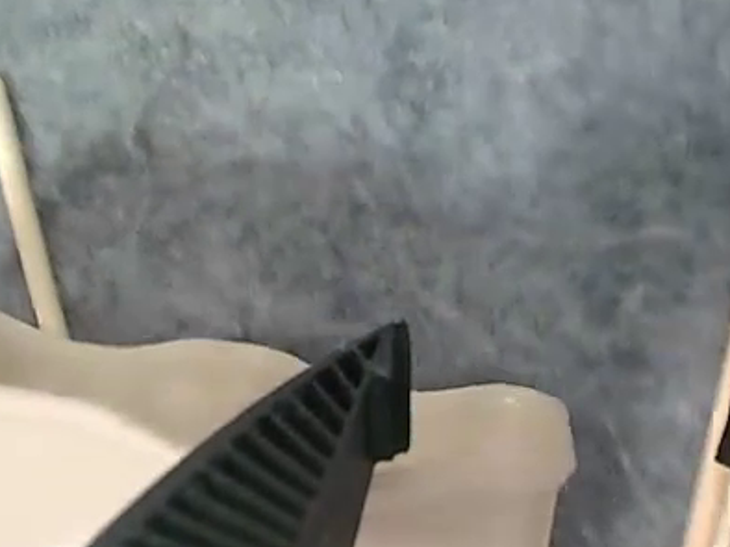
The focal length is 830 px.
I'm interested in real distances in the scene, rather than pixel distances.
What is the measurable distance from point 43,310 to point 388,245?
0.274ft

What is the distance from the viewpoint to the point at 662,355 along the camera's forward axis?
17.0cm

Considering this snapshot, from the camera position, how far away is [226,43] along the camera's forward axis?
0.195 meters

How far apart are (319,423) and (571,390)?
83mm

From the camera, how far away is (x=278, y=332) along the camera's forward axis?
19.3cm

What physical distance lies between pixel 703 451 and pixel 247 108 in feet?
0.409

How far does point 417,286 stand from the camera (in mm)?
184

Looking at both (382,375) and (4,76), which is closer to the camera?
(382,375)

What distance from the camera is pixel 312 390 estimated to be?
0.379 feet

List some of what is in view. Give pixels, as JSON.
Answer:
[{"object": "basket", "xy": [132, 414]}]

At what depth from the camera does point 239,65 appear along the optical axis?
0.638 ft

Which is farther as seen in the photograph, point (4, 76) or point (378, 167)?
point (4, 76)

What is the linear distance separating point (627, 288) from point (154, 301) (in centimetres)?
10.7

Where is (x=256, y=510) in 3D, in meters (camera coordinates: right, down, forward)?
(-0.012, 0.026, 0.096)

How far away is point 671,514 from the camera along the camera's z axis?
0.560 ft

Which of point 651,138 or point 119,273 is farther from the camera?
point 119,273

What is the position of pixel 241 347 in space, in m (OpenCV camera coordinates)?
(-0.027, 0.016, 0.193)

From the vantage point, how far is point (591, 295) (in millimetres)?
174
